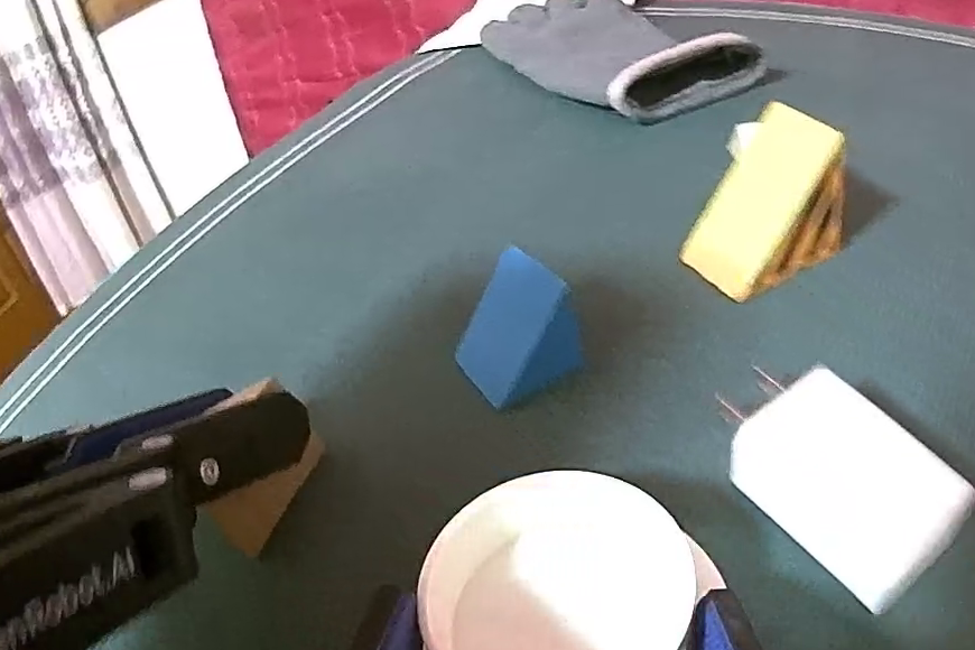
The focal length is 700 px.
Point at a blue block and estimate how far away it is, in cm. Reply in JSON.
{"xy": [523, 344], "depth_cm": 17.7}
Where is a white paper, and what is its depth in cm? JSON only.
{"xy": [467, 35], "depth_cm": 43.3}
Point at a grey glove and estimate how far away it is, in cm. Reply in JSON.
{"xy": [592, 50], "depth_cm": 32.1}
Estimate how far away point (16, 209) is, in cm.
150.9
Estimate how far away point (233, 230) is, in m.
0.307
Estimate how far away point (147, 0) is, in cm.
108.8
